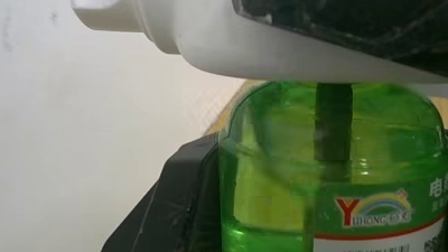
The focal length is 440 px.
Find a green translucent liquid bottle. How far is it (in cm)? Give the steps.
Pixel: (310, 224)
Edges: (221, 195), (446, 200)
Span in the image = √((446 - 221)² + (200 - 195)²) = 225 px
Physical span ≈ 3.7 cm
Depth = focal length · physical span / span in the image = 440 · 3.7 / 225 = 7.2 cm
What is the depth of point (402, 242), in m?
0.069
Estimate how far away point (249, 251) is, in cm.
7.3
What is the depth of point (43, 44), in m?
0.211
